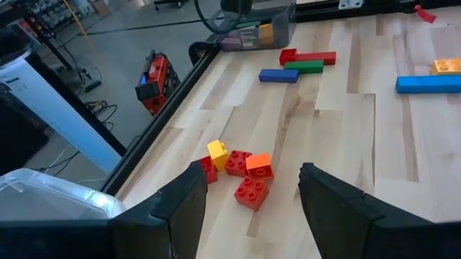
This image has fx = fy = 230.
The blue bar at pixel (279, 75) is fixed. To meet it, should the long red block at pixel (252, 191) go farther from the camera or closer to the camera? Reply with one of those two words.
Answer:
Farther
If the blue bar were slid to the long red block at pixel (252, 191), which way would it move in the image, down or up?
Answer:
Down
Judging by the picture, is the blue bar right of the gripper or left of it?
Answer:
Right
